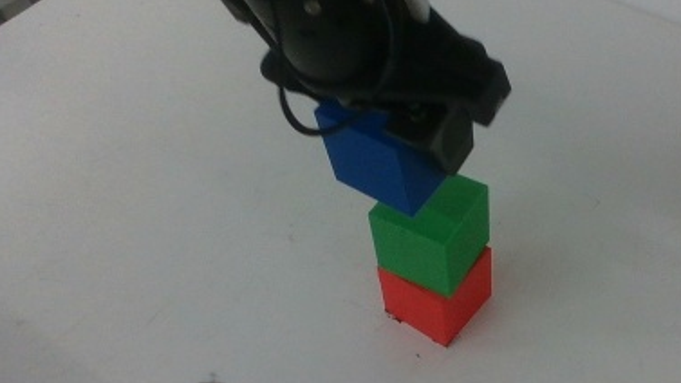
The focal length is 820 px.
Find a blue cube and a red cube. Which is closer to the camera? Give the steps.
Blue cube: pixel (391, 170), depth ~ 38.7 cm
Red cube: pixel (438, 313), depth ~ 49.3 cm
Comparison: 38.7 < 49.3
Answer: blue cube
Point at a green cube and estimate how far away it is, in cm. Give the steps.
Location: (430, 242)
Edges: (377, 250), (489, 228)
Span in the image = sqrt((489 - 377)**2 + (250 - 228)**2) = 114 px
Physical span ~ 6.6 cm
Depth = focal length * physical span / span in the image = 820 * 6.6 / 114 = 47.5 cm
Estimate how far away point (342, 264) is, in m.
0.557
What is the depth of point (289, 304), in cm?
54.0
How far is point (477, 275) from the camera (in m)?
0.502
